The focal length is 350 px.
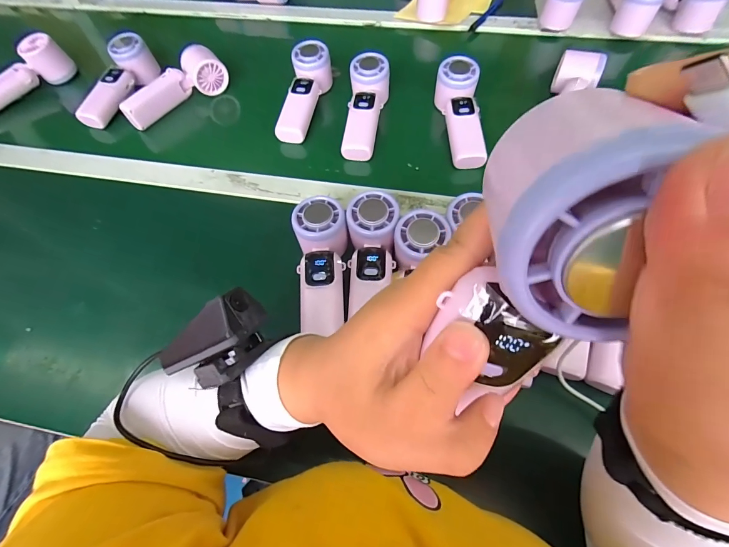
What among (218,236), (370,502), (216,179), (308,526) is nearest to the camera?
(308,526)

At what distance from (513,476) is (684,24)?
2.503ft

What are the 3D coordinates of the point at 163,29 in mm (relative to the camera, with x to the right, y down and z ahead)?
(-494, -598, 854)

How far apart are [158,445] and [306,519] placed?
0.108 m

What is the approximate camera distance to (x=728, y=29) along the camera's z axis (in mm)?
591

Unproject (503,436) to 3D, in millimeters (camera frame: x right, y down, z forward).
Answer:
(123, 145, 309)

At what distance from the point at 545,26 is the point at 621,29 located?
12.0 centimetres

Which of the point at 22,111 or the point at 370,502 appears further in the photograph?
the point at 22,111

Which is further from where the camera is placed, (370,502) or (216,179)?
(216,179)

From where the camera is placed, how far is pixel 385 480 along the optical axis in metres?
0.241

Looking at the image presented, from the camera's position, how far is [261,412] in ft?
0.653

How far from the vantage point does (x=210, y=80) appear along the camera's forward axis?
0.550 meters

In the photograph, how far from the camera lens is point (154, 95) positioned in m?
0.516

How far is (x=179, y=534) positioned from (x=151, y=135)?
568 mm

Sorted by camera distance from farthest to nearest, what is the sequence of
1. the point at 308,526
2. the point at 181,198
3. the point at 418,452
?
the point at 181,198
the point at 308,526
the point at 418,452

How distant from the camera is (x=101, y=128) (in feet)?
1.749

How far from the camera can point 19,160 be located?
1.607 feet

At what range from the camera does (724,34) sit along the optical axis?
0.591 metres

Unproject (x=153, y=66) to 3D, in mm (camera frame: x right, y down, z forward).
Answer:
(-355, -350, 586)

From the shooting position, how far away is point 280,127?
0.488 m

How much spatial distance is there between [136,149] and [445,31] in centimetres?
58.4

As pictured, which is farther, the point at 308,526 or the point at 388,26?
the point at 388,26

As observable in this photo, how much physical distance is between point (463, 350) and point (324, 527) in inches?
5.90
